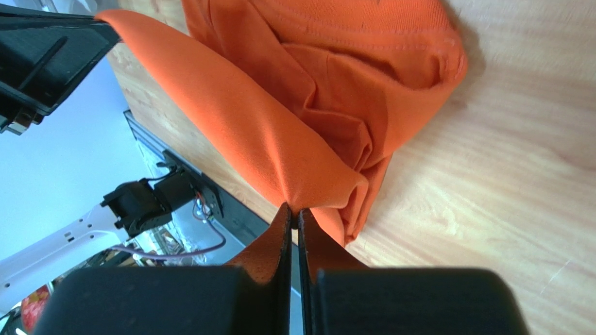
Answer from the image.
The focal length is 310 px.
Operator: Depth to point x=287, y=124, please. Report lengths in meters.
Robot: 0.167 meters
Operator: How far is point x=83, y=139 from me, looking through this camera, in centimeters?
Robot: 73.7 centimeters
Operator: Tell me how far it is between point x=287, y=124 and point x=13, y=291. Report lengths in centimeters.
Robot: 50.5 centimeters
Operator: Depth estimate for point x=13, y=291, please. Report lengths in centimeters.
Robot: 42.9 centimeters
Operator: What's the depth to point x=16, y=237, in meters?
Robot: 0.734 meters
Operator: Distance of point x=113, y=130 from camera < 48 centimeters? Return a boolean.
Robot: False
